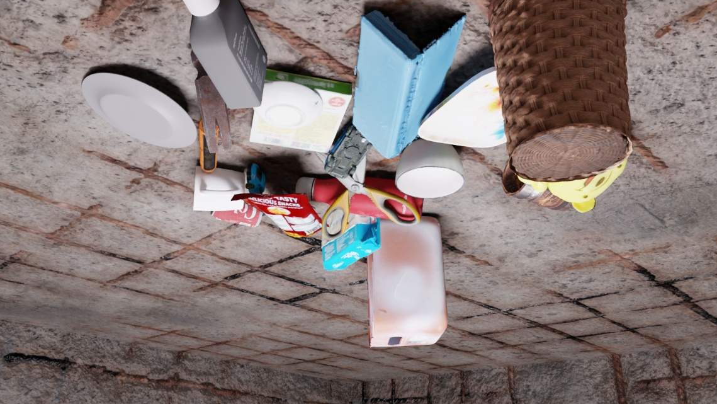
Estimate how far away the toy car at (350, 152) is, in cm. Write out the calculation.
Edges: (360, 132), (331, 176)
Physical size ≈ 8.4 cm
Size in pixels = √((360 − 331)² + (176 − 132)²) = 53 px
Focal length ≈ 580 px
Distance from the camera = focal length × physical size / size in pixels = 580 × 8.4 / 53 = 91.9 cm
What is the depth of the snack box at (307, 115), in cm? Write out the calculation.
Edges: (253, 109), (340, 124)
Physical size ≈ 13.5 cm
Size in pixels = √((340 − 253)² + (124 − 109)²) = 88 px
Distance from the camera = focal length × physical size / size in pixels = 580 × 13.5 / 88 = 89.0 cm
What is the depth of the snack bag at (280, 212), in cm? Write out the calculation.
Edges: (242, 193), (309, 235)
Physical size ≈ 14.8 cm
Size in pixels = √((309 − 242)² + (235 − 193)²) = 79 px
Distance from the camera = focal length × physical size / size in pixels = 580 × 14.8 / 79 = 108.7 cm
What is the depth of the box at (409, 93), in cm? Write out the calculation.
Edges: (385, 16), (385, 158)
Physical size ≈ 19.3 cm
Size in pixels = 158 − 16 = 142 px
Distance from the camera = focal length × physical size / size in pixels = 580 × 19.3 / 142 = 78.8 cm
